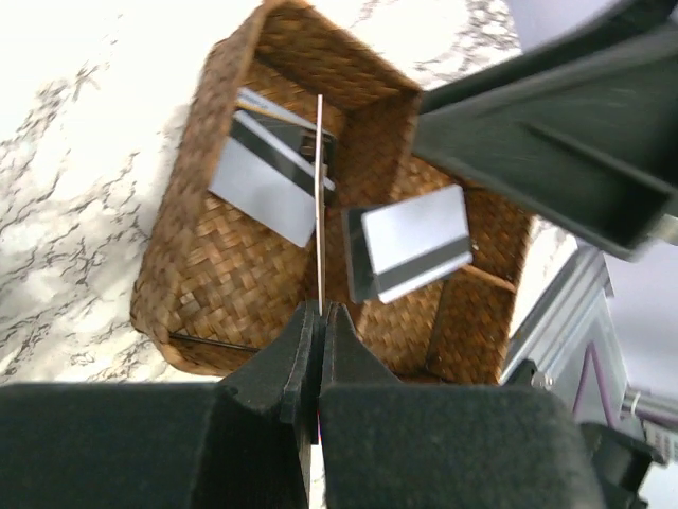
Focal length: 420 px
Which is nearer in depth, the spot at (598, 431) or the spot at (370, 134)? Answer: the spot at (370, 134)
Tell me which of the spot at (389, 135) and the spot at (443, 367) is more distant from the lens. Answer: the spot at (443, 367)
Along the viewing direction, how far away is the spot at (386, 240)? A rough figure will do. Answer: 24 cm
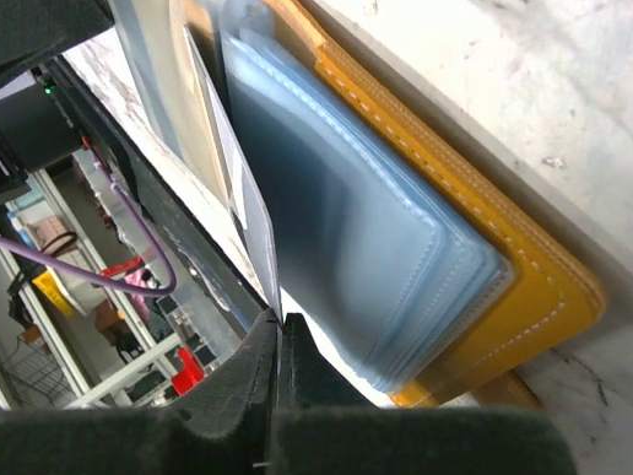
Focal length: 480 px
Which is nearer in depth, the spot at (272, 405) or the spot at (358, 327)? Answer: the spot at (272, 405)
Tell me which of the spot at (19, 312) and the spot at (579, 187) is more distant from the lens. Answer: the spot at (19, 312)
Along the viewing direction, how far away is the spot at (200, 273)? A rough figure will do. Answer: 37 cm
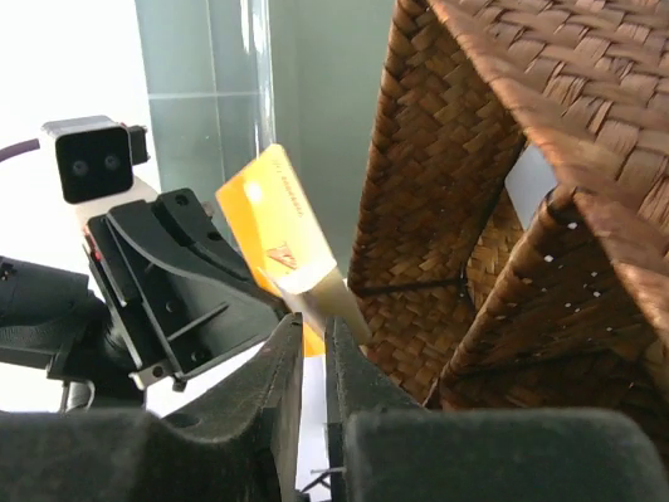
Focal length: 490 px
Which is nearer in depth, the spot at (608, 267) or the spot at (83, 210)? Answer: the spot at (608, 267)
Tell me which of the spot at (503, 33) and the spot at (596, 149) is more distant from the lens. Answer: the spot at (503, 33)
Along the viewing direction, how far away is the spot at (536, 135)? A rough figure will do. Answer: 10 cm
